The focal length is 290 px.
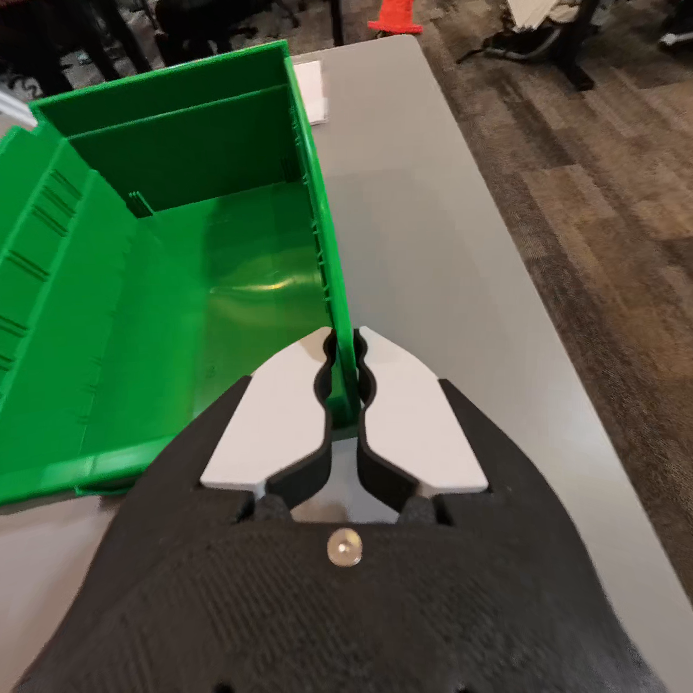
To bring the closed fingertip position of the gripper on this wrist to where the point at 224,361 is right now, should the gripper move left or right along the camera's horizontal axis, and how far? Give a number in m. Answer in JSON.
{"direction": "left", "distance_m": 0.090}

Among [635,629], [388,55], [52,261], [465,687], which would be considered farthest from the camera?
[388,55]

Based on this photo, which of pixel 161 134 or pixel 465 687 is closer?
pixel 465 687

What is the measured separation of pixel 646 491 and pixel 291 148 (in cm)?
105.3

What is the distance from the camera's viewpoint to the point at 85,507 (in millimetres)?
181

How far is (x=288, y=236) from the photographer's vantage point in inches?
10.52

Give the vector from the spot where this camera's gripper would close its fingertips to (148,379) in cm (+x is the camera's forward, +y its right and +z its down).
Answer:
(6.9, -14.6, 3.2)

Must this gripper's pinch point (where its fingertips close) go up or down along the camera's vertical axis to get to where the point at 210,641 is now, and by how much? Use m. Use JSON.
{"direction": "down", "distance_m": 0.048}

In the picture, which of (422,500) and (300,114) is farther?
(300,114)

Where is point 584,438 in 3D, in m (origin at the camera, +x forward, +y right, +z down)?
(0.164, 0.134, 0.052)

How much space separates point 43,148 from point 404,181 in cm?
29.7

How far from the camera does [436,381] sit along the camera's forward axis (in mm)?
96

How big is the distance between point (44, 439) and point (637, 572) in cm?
32.4

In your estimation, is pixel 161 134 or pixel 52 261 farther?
pixel 161 134

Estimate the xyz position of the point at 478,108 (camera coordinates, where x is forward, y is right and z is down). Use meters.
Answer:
(1.581, 0.719, -1.296)

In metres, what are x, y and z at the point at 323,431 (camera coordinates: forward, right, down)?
(0.077, -0.006, 0.023)

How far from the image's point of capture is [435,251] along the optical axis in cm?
24.2

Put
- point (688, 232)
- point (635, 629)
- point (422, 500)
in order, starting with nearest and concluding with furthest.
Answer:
point (422, 500), point (635, 629), point (688, 232)

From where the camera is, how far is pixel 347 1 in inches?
105.56

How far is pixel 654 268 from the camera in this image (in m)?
0.99

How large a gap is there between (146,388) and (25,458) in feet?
0.22

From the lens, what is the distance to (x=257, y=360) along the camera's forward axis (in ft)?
0.70

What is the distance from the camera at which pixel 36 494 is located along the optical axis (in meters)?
0.13

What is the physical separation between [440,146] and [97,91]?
0.30 meters

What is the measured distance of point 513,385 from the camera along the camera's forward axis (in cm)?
18.3

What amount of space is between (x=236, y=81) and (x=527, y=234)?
122.0 centimetres

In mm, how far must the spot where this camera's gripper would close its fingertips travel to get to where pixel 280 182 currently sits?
239
